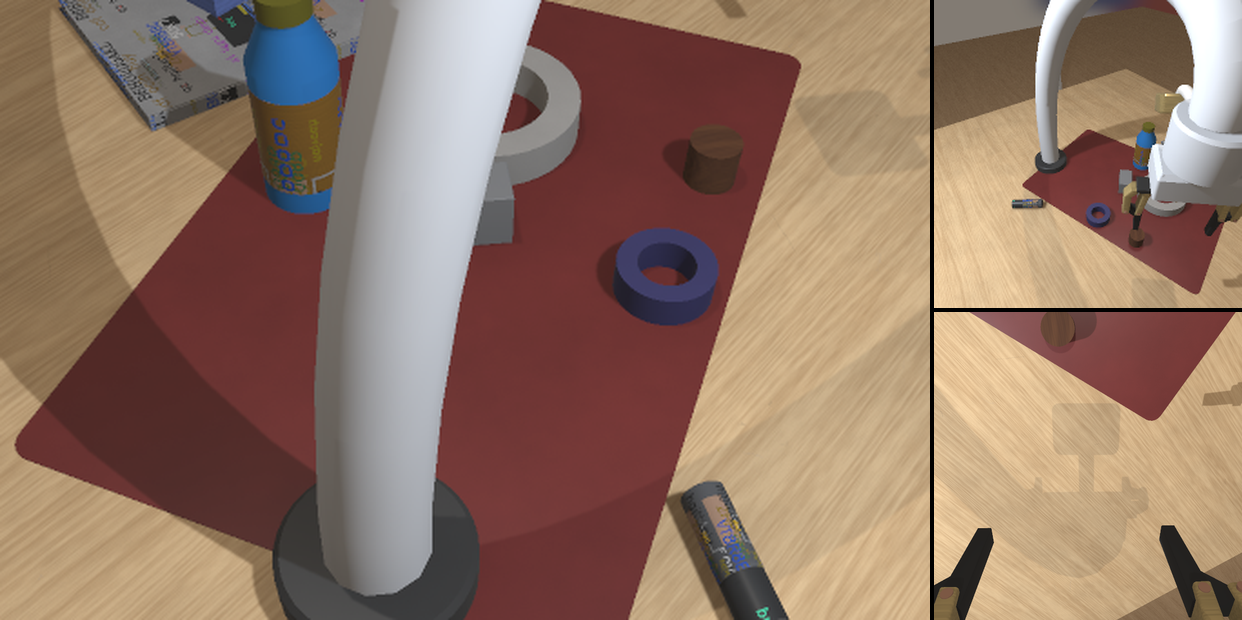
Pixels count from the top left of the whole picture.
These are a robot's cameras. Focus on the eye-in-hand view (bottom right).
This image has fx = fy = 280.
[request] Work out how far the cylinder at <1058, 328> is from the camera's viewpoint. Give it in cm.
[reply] 25.8 centimeters.
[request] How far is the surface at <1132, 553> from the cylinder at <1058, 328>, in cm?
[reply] 31.3 centimeters.
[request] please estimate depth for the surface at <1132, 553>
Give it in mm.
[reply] 418 millimeters.
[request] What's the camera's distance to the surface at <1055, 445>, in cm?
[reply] 34.0 centimeters.
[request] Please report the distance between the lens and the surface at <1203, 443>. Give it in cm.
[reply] 34.3 centimeters.
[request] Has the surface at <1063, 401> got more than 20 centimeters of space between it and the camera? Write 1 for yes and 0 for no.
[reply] 1
